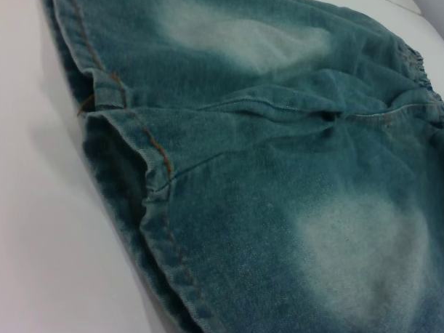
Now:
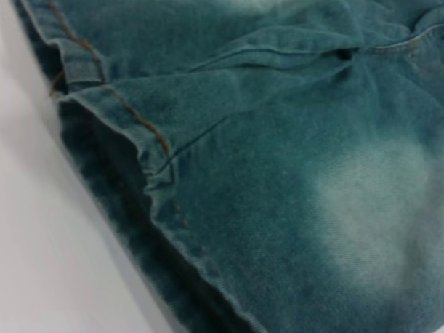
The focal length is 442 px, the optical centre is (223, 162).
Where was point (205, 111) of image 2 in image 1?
[207, 142]
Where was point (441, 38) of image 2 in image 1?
[414, 116]
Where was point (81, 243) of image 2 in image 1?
[92, 236]
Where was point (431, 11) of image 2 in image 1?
[406, 92]
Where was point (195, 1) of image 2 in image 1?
[205, 56]
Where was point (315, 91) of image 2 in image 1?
[301, 142]
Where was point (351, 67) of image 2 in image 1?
[333, 128]
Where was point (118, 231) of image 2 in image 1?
[121, 230]
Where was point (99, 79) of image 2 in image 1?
[122, 105]
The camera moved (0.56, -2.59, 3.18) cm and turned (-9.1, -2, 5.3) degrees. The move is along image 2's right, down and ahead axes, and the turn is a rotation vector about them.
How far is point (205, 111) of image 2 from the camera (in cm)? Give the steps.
Match in image 1: (207, 142)
Lens distortion: small
Corrected for the turn = (207, 142) rotated by (9.1, 2, -5.3) degrees = (217, 72)
Shift in y = 72 - 111 = -39 px
Pixels from centre = 72 - 162 = -90 px
Depth = (focal length · move down - pixels from centre · move ahead) / shift = (442 · (-2.59) - (-90) · 3.18) / (-39) = (-1144.78 - (-286.2)) / (-39) = -858.58 / (-39) = 22.0 cm
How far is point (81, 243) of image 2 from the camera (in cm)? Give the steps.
Match in image 1: (92, 236)
Lens distortion: small
Corrected for the turn = (92, 236) rotated by (9.1, 2, -5.3) degrees = (115, 176)
Shift in y = 176 - 243 = -67 px
Pixels from centre = 176 - 162 = 14 px
Depth = (focal length · move down - pixels from centre · move ahead) / shift = (442 · (-2.59) - 14 · 3.18) / (-67) = (-1144.78 - 44.52) / (-67) = -1189.3 / (-67) = 17.8 cm
